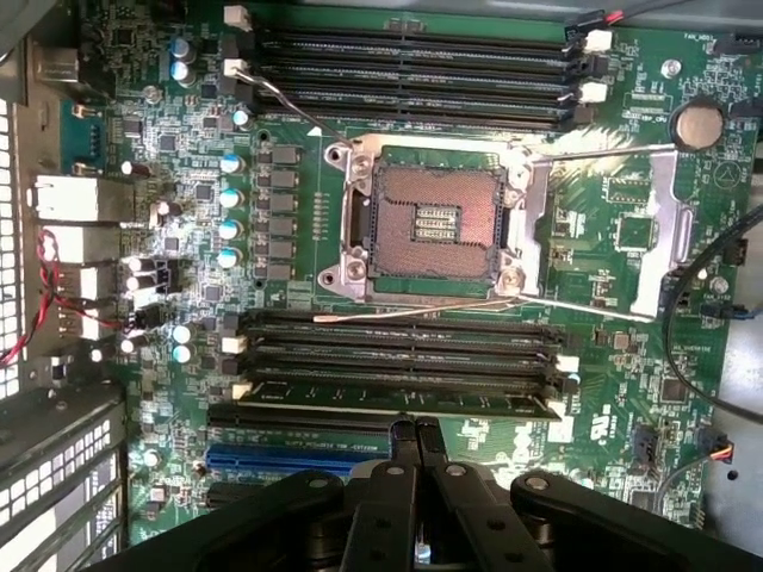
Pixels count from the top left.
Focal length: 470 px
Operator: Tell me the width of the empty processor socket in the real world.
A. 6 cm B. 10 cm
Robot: A. 6 cm
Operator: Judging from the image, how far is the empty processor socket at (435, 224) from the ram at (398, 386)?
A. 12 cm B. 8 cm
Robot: B. 8 cm
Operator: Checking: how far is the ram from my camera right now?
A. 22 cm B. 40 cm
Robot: A. 22 cm
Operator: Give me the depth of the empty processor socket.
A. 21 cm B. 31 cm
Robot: A. 21 cm
